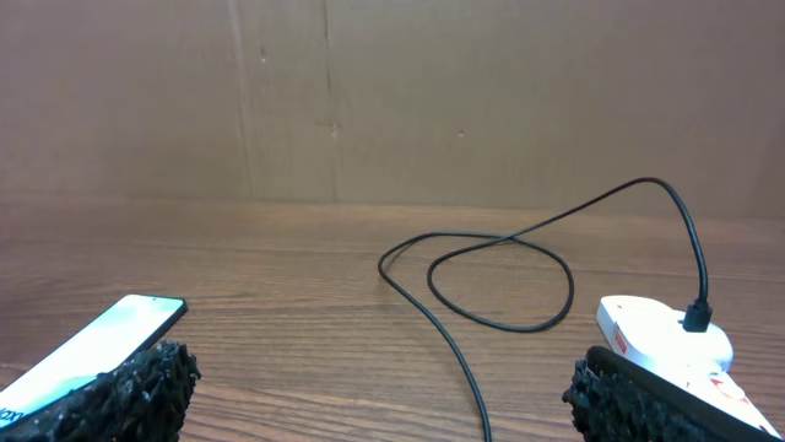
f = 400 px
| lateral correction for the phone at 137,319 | 24 centimetres left |
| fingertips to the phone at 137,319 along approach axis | 23 centimetres |
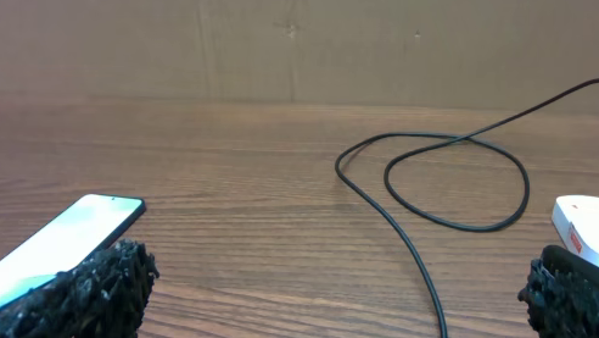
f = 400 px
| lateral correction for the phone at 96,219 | 24 centimetres left |
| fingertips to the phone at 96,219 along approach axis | 23 centimetres |
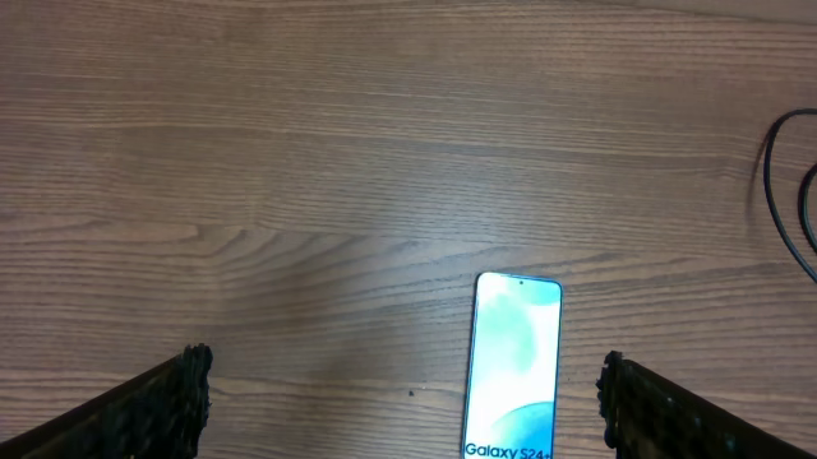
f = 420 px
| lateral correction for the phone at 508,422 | 8 centimetres right |
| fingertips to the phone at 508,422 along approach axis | 16 centimetres |
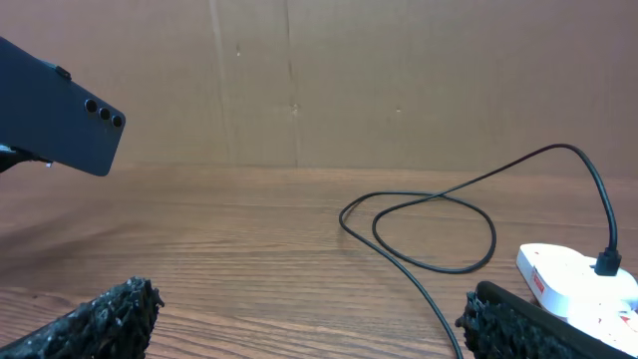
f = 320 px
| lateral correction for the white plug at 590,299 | 22 centimetres right |
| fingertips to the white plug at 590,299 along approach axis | 12 centimetres |
